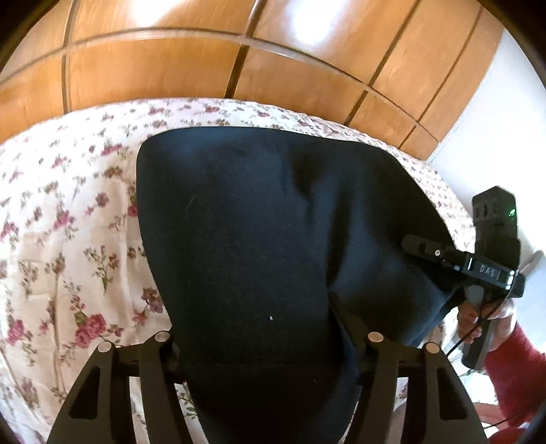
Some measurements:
What depth would a depth sensor at the camera report for the spot at pixel <205, 240>, in mm?
Answer: 113
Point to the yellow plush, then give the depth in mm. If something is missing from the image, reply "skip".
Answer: skip
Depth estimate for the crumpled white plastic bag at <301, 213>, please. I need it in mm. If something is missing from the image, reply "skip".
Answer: skip
